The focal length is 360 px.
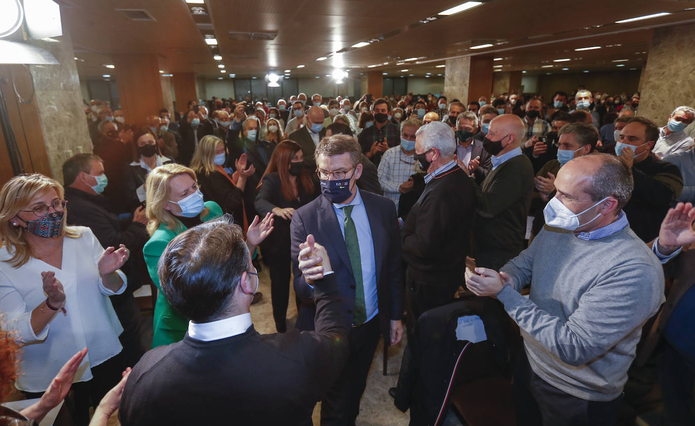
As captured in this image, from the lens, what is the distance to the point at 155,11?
531cm

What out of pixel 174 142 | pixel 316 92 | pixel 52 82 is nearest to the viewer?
pixel 52 82

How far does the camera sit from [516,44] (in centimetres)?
929

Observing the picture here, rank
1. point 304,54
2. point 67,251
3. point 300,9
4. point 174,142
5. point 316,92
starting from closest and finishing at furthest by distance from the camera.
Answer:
1. point 67,251
2. point 300,9
3. point 174,142
4. point 304,54
5. point 316,92

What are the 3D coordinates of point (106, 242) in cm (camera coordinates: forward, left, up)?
(270, 181, -22)

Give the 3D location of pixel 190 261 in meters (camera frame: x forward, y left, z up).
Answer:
(1.08, 0.48, -0.15)

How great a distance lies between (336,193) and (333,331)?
93 cm

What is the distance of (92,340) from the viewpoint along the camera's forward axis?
203 centimetres

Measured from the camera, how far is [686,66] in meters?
6.64

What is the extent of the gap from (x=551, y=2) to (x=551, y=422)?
531 centimetres

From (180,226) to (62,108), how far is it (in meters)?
3.71

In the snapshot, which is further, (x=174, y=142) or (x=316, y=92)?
(x=316, y=92)

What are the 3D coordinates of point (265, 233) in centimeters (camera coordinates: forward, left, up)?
(195, 45, -11)

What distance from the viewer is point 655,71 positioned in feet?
23.3

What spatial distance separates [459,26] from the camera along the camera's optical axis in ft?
21.7

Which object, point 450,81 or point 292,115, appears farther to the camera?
point 450,81

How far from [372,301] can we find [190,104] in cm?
1308

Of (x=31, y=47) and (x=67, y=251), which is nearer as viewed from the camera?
(x=67, y=251)

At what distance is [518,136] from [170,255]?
9.72 ft

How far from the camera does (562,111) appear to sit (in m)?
5.34

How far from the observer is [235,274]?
3.70ft

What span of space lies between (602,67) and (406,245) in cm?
2371

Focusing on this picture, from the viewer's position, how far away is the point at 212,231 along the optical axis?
118cm
